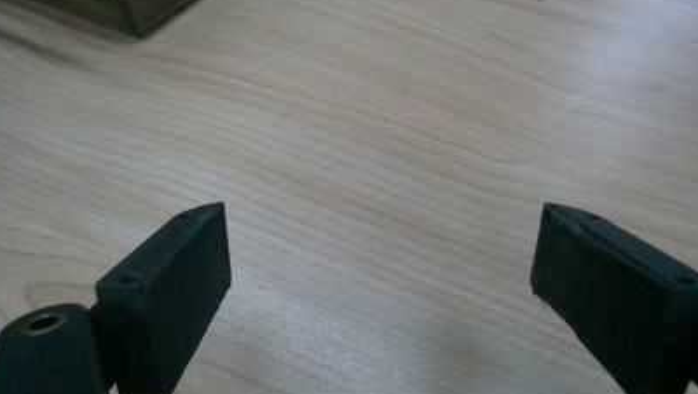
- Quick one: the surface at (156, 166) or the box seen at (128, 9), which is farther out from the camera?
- The box seen at (128, 9).
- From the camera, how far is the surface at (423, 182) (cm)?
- 15.7 cm.
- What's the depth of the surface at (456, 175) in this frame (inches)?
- 6.3 in.
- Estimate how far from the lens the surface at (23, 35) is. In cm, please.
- 19.5 cm.
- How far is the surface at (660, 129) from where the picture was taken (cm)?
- 18.5 cm.
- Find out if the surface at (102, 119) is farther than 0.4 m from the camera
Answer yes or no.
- No.
